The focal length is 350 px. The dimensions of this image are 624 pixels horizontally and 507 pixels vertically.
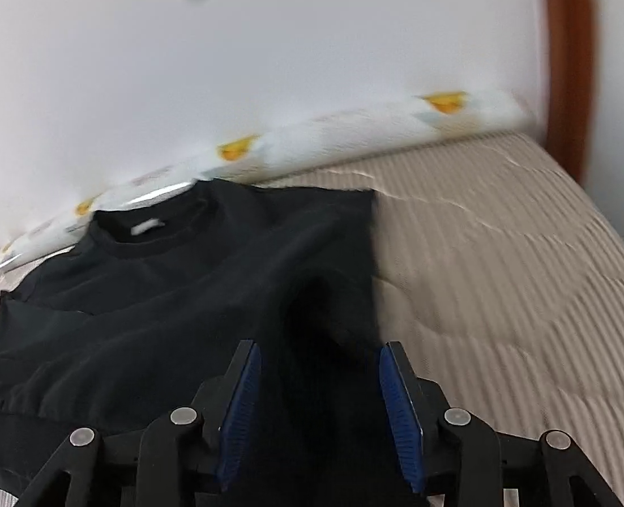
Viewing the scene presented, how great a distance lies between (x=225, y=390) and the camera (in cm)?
8.7

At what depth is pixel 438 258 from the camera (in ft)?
0.833

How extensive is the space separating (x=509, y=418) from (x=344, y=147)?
1.012 ft

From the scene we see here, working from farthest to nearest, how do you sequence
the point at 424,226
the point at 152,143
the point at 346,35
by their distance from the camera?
1. the point at 152,143
2. the point at 346,35
3. the point at 424,226

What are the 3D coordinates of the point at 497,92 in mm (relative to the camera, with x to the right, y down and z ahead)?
(231, -204, 358)

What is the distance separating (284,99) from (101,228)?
274mm

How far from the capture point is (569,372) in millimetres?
165

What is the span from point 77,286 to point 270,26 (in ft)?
1.167

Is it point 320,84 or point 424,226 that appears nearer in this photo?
point 424,226

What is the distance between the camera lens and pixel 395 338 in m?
0.219

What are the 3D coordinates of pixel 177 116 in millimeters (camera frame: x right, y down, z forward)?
(-168, -169, 386)

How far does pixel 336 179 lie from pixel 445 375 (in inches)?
9.05

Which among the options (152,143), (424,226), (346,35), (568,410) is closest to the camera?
(568,410)

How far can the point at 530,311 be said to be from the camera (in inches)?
7.94

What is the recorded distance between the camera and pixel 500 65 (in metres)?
0.344

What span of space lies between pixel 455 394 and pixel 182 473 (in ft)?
0.563

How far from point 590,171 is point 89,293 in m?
0.617

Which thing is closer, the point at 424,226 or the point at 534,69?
the point at 424,226

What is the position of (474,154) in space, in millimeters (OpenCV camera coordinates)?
(172, -107, 332)

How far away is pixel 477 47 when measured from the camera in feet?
1.090

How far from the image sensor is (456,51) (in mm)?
337

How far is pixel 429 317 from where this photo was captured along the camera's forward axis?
223mm

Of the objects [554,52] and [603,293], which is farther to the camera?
[554,52]
